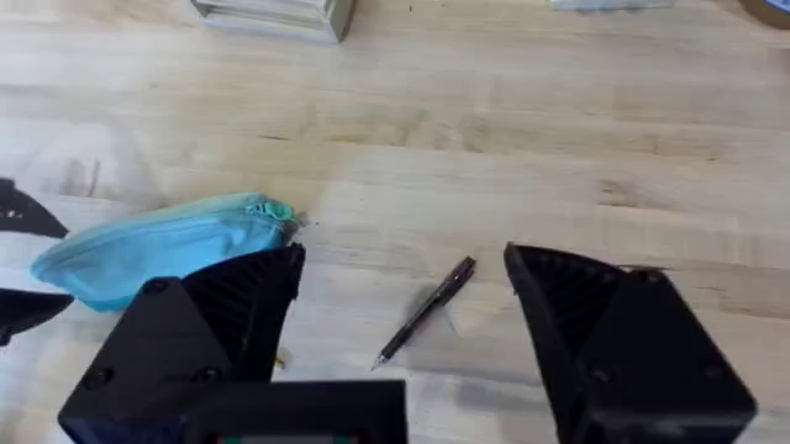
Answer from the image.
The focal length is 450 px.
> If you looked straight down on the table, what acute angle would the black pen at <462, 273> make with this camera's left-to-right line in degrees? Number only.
47
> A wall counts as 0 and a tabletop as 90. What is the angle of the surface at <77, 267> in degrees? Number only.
35
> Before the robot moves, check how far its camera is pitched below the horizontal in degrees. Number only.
75
